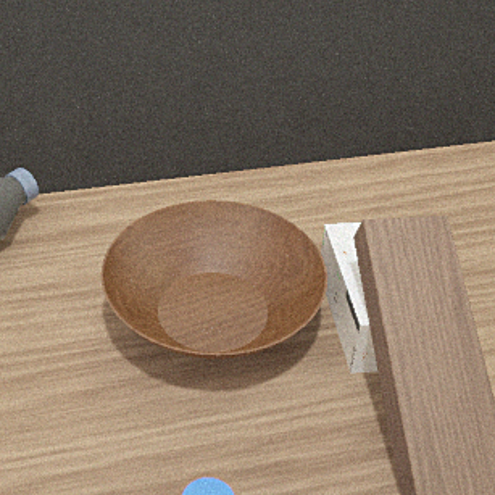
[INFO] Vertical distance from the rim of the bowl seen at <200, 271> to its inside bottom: 4.3 cm
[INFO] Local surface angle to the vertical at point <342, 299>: 2 degrees
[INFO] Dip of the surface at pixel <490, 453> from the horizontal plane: 26 degrees
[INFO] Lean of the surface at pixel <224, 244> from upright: 45 degrees
